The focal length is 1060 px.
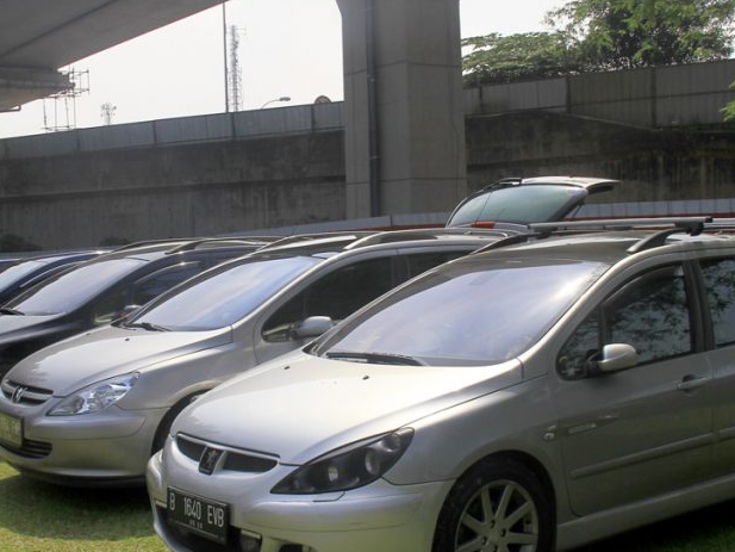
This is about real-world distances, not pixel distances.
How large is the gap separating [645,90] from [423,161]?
27.5 ft

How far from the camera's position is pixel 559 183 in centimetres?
1163

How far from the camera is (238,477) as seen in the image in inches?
174

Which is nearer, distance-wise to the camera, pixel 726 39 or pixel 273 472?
pixel 273 472

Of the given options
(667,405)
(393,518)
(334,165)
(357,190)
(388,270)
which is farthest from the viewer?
(334,165)

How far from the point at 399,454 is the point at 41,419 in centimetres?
288

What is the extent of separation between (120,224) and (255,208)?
516cm

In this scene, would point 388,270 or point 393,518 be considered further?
point 388,270

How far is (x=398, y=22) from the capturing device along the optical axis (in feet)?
58.8

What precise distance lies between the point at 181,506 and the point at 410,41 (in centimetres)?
1420

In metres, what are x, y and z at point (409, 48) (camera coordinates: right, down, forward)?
(0.68, -3.77, 17.87)

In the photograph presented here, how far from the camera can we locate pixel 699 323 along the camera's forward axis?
5.44 m

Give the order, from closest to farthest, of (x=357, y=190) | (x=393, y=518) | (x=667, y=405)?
(x=393, y=518) → (x=667, y=405) → (x=357, y=190)

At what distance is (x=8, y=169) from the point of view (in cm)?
3161

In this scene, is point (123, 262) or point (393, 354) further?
point (123, 262)

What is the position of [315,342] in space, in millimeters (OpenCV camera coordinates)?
(-294, 373, 5914)

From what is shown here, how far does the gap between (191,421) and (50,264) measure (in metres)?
6.89

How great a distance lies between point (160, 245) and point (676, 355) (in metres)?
5.82

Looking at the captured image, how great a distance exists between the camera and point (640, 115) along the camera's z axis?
24.5m

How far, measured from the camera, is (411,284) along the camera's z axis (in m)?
6.06

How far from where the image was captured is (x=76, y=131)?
30.8m

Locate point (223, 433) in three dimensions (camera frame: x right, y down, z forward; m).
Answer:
(-0.64, 0.70, 4.67)

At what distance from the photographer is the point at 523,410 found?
458cm
